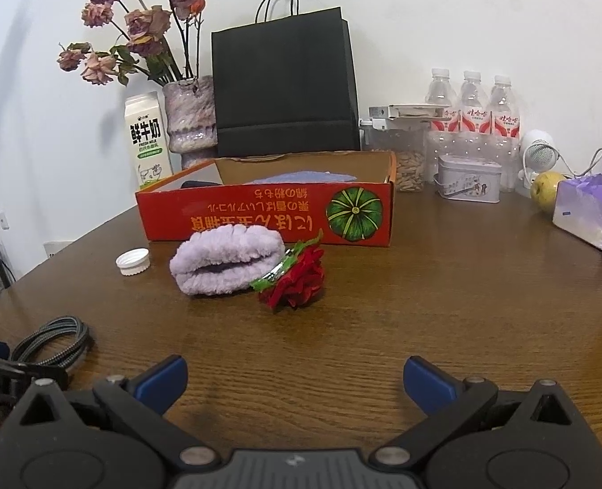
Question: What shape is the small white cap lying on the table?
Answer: The cap is round, like a short disc.

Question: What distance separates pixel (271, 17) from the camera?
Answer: 56.4 cm

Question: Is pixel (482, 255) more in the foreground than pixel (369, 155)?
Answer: Yes

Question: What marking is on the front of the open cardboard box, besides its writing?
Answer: It has a round green design with dark lines spreading out from the middle.

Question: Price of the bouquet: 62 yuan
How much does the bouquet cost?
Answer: The bouquet costs 62 yuan.

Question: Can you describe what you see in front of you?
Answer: I see a brown wooden table with a fluffy pale purple band, a red artificial-looking flower, a white cap and an open red box, with a milk carton, a vase of flowers, a black bag and plastic bottles behind them.

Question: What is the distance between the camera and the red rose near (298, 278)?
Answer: 23.3 cm

